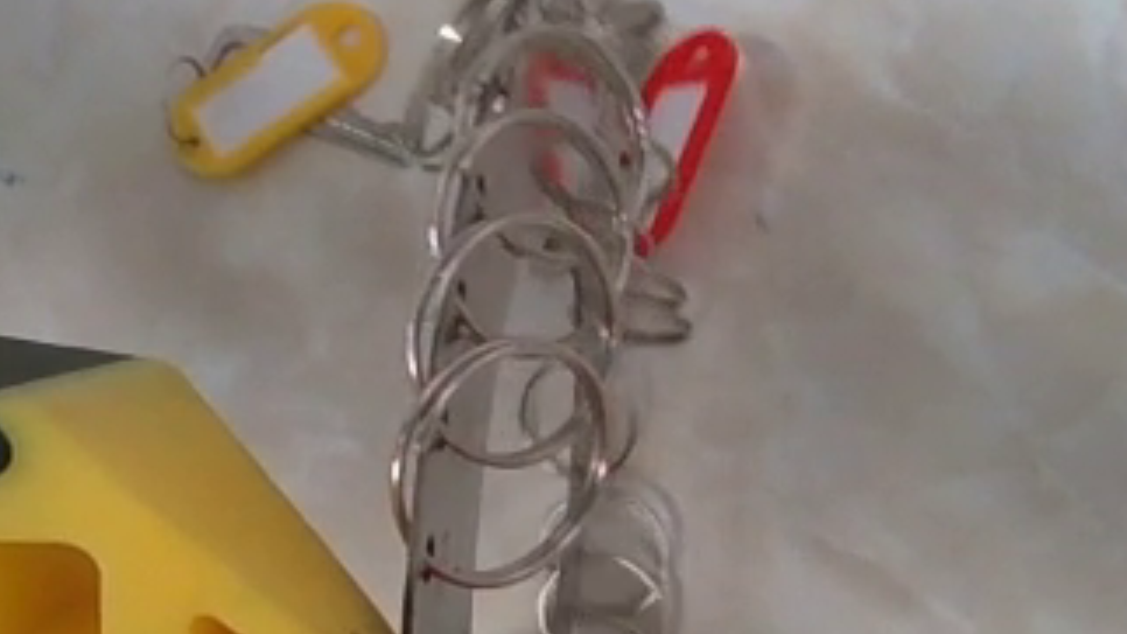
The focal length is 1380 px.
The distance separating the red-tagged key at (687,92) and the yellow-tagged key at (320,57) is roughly 8 centimeters.
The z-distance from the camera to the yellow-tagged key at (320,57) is 28 centimeters.
